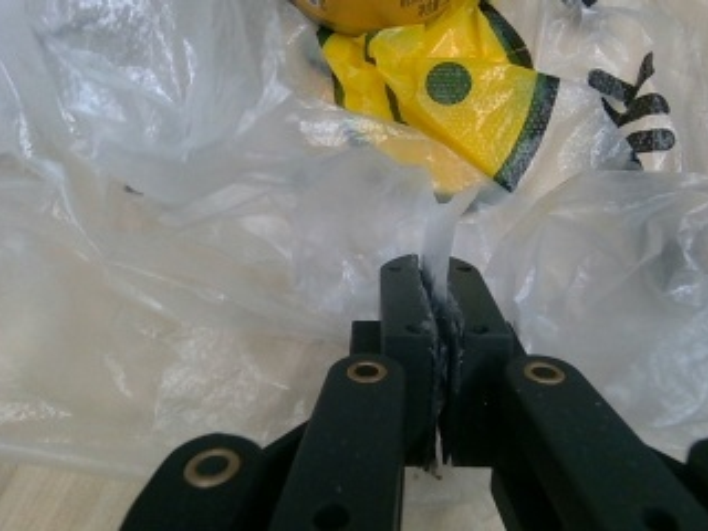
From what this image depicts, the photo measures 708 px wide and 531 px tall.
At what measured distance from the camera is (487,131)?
0.378 feet

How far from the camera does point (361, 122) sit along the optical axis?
0.376ft

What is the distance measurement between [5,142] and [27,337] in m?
0.048

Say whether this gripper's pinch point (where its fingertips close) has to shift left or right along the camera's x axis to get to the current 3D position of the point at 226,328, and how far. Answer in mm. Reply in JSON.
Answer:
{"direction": "left", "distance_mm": 43}

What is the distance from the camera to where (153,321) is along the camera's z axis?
0.338 feet

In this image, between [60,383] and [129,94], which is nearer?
[60,383]

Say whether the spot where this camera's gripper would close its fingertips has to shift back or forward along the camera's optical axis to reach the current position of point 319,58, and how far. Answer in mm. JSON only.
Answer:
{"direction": "forward", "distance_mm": 19}

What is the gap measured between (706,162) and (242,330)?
0.134 meters

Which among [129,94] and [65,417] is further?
[129,94]

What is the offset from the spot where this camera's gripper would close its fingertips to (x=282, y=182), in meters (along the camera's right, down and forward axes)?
(-0.033, -0.027, 0.000)

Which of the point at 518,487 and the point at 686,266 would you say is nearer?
the point at 518,487

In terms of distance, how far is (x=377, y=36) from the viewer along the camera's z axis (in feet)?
0.453

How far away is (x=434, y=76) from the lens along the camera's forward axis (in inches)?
5.00

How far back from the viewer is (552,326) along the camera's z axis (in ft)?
0.324

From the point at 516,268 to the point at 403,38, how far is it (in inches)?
3.10

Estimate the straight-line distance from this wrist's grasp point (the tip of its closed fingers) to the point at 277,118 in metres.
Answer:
0.056

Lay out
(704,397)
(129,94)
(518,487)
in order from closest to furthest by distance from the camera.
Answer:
1. (518,487)
2. (704,397)
3. (129,94)

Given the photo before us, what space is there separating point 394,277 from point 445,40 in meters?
0.086

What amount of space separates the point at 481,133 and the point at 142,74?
87mm

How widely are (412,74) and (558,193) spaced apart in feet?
0.170

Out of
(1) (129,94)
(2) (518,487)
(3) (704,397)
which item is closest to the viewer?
(2) (518,487)

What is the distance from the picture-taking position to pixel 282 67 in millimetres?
127

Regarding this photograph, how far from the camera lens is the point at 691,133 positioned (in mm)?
133

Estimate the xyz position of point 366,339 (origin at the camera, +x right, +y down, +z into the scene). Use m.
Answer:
(0.002, 0.013, 0.084)

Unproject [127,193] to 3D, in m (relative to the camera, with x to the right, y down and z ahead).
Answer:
(-0.052, -0.017, 0.114)

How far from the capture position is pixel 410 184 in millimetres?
104

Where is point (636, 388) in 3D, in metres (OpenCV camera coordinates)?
(0.057, 0.025, 0.094)
